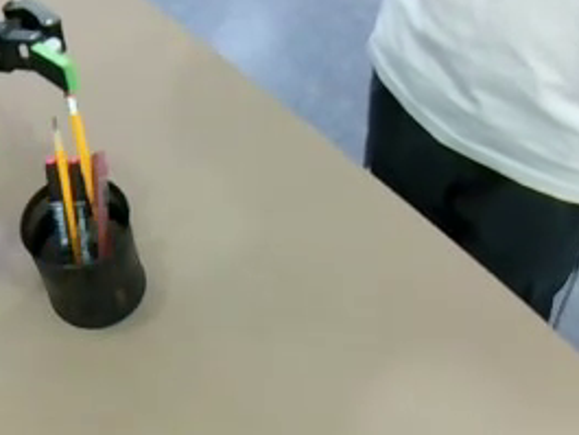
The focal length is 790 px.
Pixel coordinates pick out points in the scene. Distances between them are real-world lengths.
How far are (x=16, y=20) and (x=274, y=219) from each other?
27.4 centimetres

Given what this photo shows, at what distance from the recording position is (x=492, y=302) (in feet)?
2.114

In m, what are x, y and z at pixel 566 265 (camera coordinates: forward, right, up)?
(0.967, 0.353, -0.053)

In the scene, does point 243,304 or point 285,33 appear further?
point 285,33

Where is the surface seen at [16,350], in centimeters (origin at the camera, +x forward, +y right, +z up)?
(60.4, -21.9, -10.5)

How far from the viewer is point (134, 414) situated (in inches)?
22.77

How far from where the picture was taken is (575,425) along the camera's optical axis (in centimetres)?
58.6

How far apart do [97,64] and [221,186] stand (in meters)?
0.205

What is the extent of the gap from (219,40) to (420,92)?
1.387 metres

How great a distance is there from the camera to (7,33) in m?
0.522

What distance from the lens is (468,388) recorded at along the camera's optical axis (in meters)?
0.601

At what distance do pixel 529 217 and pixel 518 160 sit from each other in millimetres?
85

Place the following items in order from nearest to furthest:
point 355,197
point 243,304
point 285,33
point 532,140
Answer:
point 243,304 → point 355,197 → point 532,140 → point 285,33

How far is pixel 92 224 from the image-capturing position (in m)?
0.586

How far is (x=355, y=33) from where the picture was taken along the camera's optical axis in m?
2.209

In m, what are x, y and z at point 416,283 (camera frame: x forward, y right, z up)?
(0.652, 0.105, -0.053)

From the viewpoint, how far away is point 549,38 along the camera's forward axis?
712 millimetres

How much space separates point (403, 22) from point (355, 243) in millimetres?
309

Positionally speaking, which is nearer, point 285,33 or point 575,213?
point 575,213

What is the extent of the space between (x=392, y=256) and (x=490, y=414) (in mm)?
156

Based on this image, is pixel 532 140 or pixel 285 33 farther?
pixel 285 33

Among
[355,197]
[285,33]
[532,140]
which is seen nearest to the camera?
[355,197]

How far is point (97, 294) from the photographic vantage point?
57.8cm
